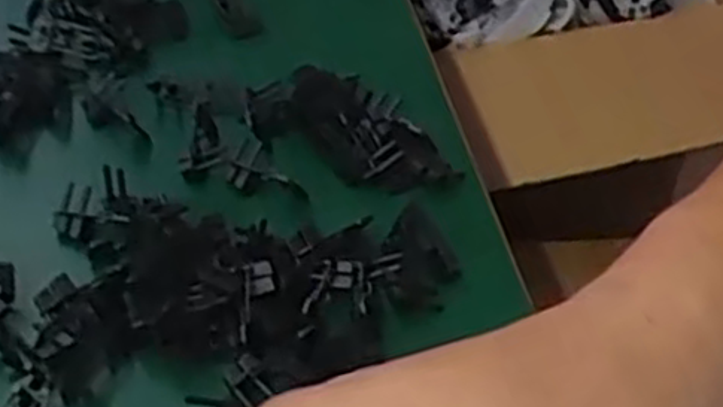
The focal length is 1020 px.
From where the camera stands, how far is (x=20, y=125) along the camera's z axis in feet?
1.687

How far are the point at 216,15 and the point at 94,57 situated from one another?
7.3 centimetres

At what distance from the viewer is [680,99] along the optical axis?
1125 millimetres

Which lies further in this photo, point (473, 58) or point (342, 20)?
point (473, 58)

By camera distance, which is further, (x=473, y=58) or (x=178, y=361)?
(x=473, y=58)

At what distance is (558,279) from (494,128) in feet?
0.743

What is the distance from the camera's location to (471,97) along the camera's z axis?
1058mm

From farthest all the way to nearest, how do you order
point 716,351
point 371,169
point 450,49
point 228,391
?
point 450,49 → point 371,169 → point 228,391 → point 716,351

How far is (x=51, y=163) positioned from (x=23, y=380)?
15.3 cm

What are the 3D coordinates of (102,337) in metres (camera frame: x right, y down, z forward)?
(-0.107, 0.056, 0.430)

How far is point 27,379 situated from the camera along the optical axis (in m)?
0.397

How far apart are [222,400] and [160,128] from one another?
0.545 ft

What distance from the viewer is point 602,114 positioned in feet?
3.658

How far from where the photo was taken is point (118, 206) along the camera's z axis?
1.515 feet

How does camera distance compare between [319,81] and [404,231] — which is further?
[319,81]

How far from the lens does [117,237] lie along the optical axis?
45.8cm

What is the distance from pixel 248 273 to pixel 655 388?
0.248 meters

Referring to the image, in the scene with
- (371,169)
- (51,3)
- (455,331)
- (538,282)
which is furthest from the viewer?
(538,282)

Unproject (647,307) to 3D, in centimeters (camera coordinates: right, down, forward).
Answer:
(6.8, 2.5, 23.8)

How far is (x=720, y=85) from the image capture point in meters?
1.147

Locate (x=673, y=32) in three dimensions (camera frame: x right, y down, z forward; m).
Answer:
(0.346, -0.191, 1.126)

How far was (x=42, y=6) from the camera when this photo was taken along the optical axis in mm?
561

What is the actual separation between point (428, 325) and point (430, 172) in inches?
3.41
